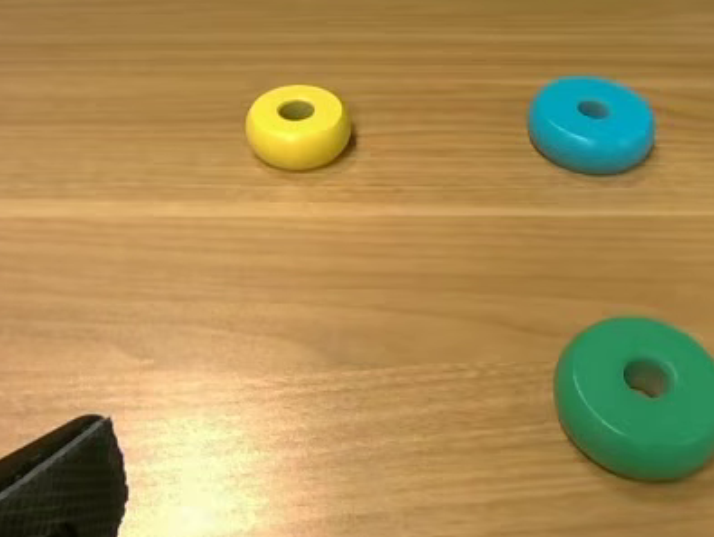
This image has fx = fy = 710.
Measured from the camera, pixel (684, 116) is 0.358 meters away.
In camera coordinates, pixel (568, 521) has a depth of 0.214 meters.
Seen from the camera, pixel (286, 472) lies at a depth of 0.230 meters.
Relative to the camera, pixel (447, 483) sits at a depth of 0.225 meters.
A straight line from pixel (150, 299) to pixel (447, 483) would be 0.132 meters long.
